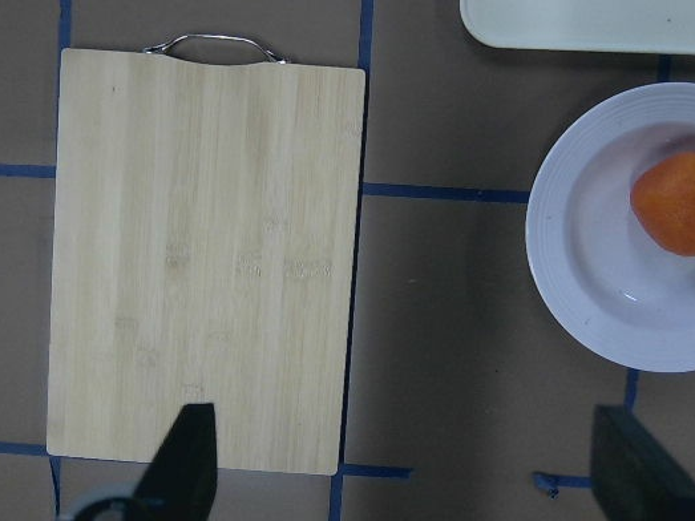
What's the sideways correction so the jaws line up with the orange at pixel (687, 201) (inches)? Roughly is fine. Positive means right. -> 9
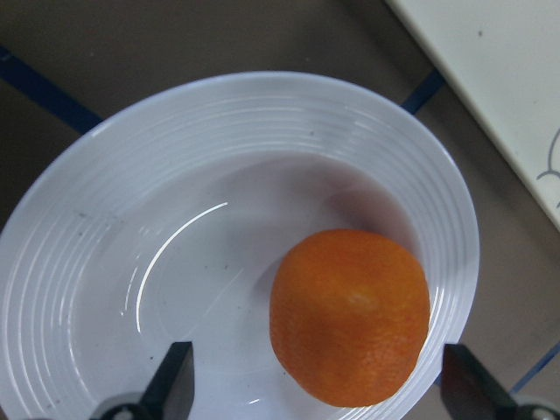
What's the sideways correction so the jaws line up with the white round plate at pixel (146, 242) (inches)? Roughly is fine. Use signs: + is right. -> -3
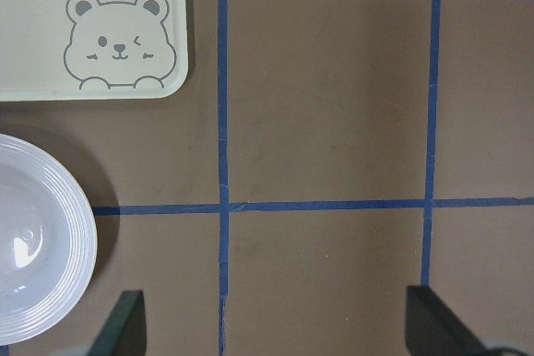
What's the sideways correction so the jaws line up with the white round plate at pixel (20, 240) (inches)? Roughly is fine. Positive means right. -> -10
